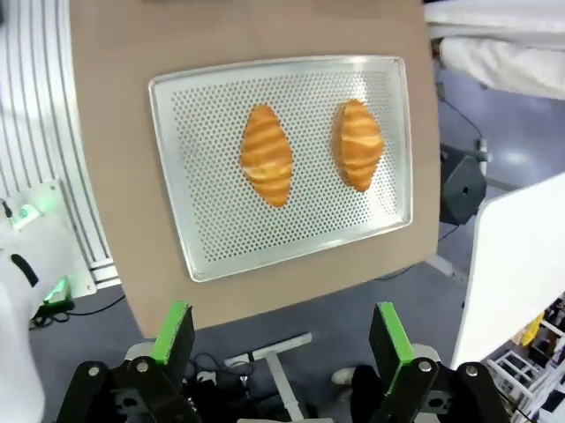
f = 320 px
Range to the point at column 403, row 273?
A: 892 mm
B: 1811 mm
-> B: 1811 mm
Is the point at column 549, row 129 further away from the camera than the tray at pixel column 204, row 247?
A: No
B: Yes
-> B: Yes
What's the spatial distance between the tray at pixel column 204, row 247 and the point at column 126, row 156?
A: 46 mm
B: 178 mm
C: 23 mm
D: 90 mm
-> B: 178 mm
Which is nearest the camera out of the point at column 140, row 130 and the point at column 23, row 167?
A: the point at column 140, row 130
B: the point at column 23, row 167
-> A: the point at column 140, row 130
